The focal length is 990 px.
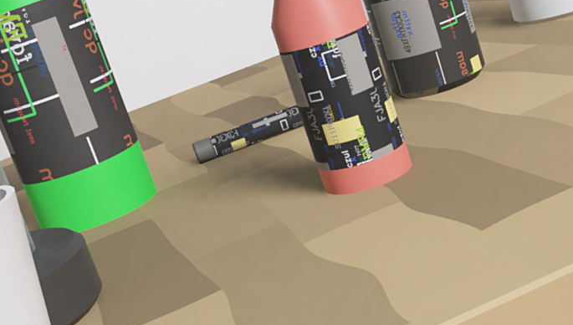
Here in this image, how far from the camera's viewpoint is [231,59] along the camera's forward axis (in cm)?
119.4

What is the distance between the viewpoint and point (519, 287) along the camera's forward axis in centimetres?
37.1

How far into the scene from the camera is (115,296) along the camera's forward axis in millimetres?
517

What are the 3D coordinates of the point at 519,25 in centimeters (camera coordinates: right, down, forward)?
(20.4, -11.9, 87.2)

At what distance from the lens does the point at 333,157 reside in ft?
1.812

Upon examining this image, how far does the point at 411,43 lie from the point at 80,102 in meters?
0.236

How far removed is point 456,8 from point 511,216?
0.983ft

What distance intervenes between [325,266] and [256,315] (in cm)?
4.6

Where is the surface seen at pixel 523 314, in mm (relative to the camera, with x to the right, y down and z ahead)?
(88, 56, 370)

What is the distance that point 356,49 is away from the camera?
0.538m

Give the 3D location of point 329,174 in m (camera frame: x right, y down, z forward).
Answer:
(0.024, 0.007, 0.559)

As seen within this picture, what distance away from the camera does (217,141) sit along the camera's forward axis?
0.751 meters

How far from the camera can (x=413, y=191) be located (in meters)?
0.523

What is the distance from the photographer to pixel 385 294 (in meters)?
0.405

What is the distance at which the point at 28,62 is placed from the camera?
0.650 meters
